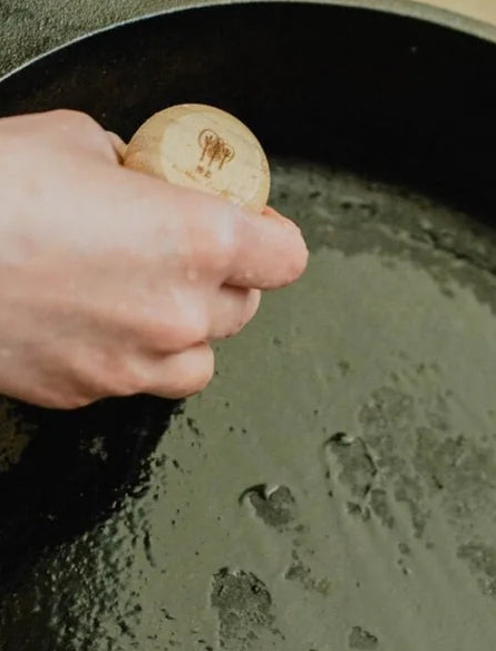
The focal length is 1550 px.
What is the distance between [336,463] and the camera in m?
0.60

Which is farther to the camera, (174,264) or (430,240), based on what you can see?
(430,240)

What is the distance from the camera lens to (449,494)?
602 millimetres

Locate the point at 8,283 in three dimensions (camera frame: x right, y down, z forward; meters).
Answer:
(-0.07, -0.01, 0.44)

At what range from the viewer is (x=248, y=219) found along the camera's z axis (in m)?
0.48

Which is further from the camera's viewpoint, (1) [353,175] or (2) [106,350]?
(1) [353,175]

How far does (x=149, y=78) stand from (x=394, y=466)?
0.58 feet

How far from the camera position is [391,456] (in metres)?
0.61

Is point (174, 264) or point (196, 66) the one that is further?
point (196, 66)

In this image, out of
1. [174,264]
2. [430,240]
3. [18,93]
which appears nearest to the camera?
[174,264]

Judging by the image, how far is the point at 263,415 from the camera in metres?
0.61

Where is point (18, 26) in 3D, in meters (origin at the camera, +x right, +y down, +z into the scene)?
(-0.08, -0.11, 0.55)

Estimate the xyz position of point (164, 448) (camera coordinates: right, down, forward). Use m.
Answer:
(-0.03, 0.05, 0.60)

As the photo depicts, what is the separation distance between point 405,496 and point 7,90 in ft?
0.70

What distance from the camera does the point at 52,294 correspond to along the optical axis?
45cm

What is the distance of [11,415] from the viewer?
0.59 meters

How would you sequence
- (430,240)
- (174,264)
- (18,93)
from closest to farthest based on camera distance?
(174,264)
(18,93)
(430,240)

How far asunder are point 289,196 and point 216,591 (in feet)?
0.60

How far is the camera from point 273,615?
1.86 ft

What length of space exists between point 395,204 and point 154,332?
0.23m

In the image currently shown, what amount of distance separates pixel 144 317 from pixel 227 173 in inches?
3.2

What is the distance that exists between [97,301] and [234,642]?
0.16 meters

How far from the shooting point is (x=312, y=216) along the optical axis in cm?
67
